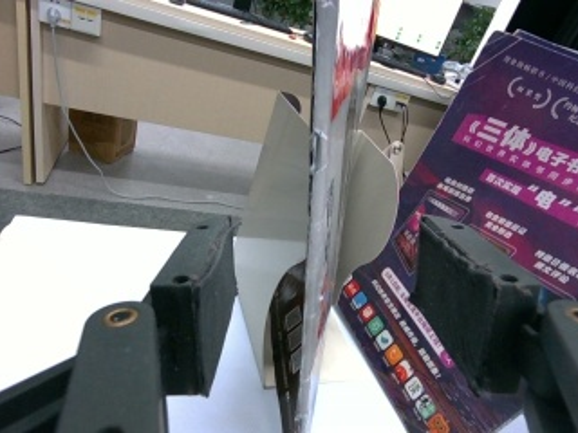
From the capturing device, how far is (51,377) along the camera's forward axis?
0.200ft

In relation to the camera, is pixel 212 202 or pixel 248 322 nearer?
pixel 248 322

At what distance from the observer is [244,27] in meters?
1.39

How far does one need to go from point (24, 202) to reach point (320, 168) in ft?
5.23

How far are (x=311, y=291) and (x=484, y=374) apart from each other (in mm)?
72

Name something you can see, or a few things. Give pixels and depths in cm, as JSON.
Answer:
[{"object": "magazine", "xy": [322, 136], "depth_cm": 11.6}, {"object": "white folded stand", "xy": [273, 224], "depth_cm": 29.0}, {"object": "purple cover", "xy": [533, 206], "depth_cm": 25.6}]

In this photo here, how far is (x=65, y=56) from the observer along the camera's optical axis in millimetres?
1291

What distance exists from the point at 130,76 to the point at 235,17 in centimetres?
50.7

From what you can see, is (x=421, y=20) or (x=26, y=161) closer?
(x=26, y=161)

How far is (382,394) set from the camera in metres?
0.30

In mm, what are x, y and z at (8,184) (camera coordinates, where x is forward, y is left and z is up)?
(1448, 1037, 117)

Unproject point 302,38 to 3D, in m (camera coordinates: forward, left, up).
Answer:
(1.603, -0.056, 0.730)

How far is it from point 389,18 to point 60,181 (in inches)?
62.73

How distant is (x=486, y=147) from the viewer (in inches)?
11.21

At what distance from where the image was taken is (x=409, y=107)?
1688mm

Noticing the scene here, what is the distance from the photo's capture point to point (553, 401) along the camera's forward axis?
0.205 feet

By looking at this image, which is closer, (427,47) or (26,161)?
(26,161)

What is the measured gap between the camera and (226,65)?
1422 millimetres
